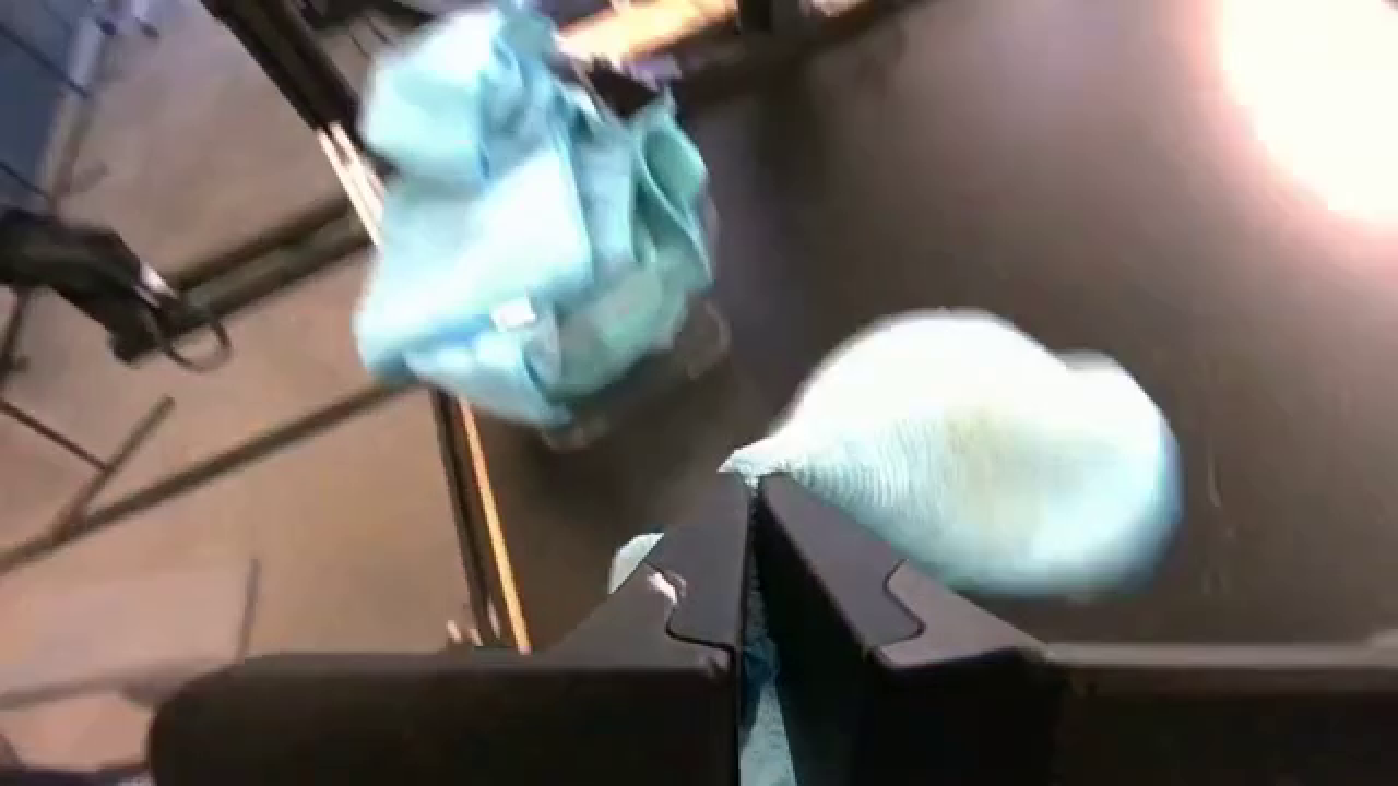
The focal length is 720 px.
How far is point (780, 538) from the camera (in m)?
0.09
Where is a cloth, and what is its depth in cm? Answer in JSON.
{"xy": [540, 271], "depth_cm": 36.6}
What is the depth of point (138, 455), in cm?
179.4
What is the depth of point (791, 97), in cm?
59.4
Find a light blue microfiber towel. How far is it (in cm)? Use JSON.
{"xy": [984, 444], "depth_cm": 15.8}
